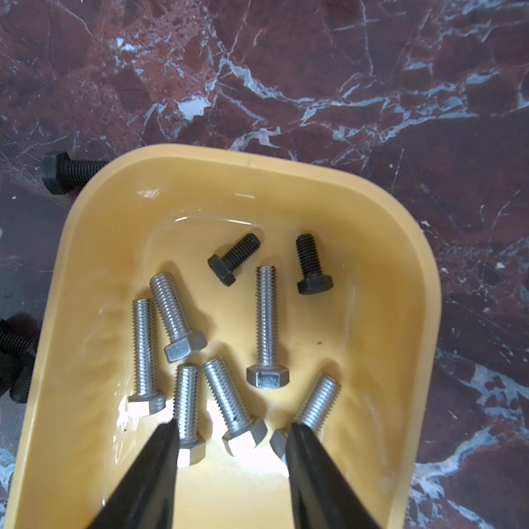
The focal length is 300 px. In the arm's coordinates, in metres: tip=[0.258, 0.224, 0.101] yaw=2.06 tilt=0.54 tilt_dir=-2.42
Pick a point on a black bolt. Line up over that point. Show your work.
Black bolt: at (224, 265)
Going straight down, the gripper lands at: (250, 367)
Error right in the picture ≈ -0.016 m
Error up in the picture ≈ 0.055 m
Picture right, in the arm's axes = (cos(yaw), sin(yaw)) = (cos(2.06), sin(2.06)) = (-0.470, 0.883)
Picture up, in the arm's axes = (-sin(yaw), cos(yaw)) = (-0.883, -0.470)
Move = error right · picture right + error up · picture up = -0.016 · (-0.470, 0.883) + 0.055 · (-0.883, -0.470) = (-0.041, -0.040) m
Target = tip + move = (0.258, 0.224) + (-0.041, -0.040) = (0.217, 0.184) m
Distance to move = √((-0.041)² + (-0.040)²) = 0.057 m
Lined up before moving (within 0.02 m)? 0.057 ≥ 0.02, so no
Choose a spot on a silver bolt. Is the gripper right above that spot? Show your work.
Silver bolt: at (268, 375)
Going straight down, the gripper lands at: (250, 367)
Error right in the picture ≈ 0.010 m
Error up in the picture ≈ -0.002 m
Picture right, in the arm's axes = (cos(yaw), sin(yaw)) = (cos(2.06), sin(2.06)) = (-0.470, 0.883)
Picture up, in the arm's axes = (-sin(yaw), cos(yaw)) = (-0.883, -0.470)
Move = error right · picture right + error up · picture up = 0.010 · (-0.470, 0.883) + (-0.002) · (-0.883, -0.470) = (-0.003, 0.010) m
Target = tip + move = (0.258, 0.224) + (-0.003, 0.010) = (0.255, 0.234) m
Distance to move = √((-0.003)² + 0.010²) = 0.010 m
Lined up (within 0.02 m)? 0.010 < 0.02, so yes
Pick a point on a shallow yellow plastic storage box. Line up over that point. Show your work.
Shallow yellow plastic storage box: at (171, 203)
Going straight down, the gripper lands at: (250, 367)
Error right in the picture ≈ -0.048 m
Error up in the picture ≈ 0.090 m
Picture right, in the arm's axes = (cos(yaw), sin(yaw)) = (cos(2.06), sin(2.06)) = (-0.470, 0.883)
Picture up, in the arm's axes = (-sin(yaw), cos(yaw)) = (-0.883, -0.470)
Move = error right · picture right + error up · picture up = -0.048 · (-0.470, 0.883) + 0.090 · (-0.883, -0.470) = (-0.057, -0.085) m
Target = tip + move = (0.258, 0.224) + (-0.057, -0.085) = (0.201, 0.139) m
Distance to move = √((-0.057)² + (-0.085)²) = 0.102 m
Lined up before moving (within 0.02 m)? 0.102 ≥ 0.02, so no
